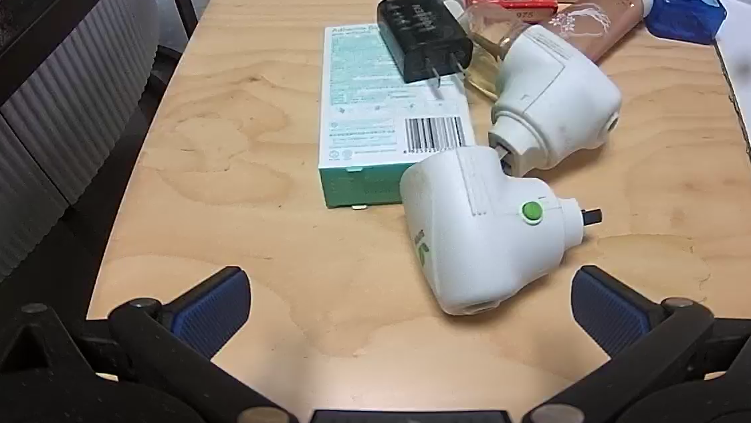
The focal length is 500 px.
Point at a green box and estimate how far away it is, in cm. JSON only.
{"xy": [374, 108], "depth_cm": 23.1}
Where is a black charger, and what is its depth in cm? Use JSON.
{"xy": [421, 34], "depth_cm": 23.3}
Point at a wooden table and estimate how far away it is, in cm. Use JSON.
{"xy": [255, 74], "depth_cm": 29.0}
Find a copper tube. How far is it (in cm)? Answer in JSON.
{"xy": [602, 14], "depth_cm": 29.5}
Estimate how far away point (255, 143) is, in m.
0.257
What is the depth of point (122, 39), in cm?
43.6
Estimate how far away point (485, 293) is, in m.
0.176
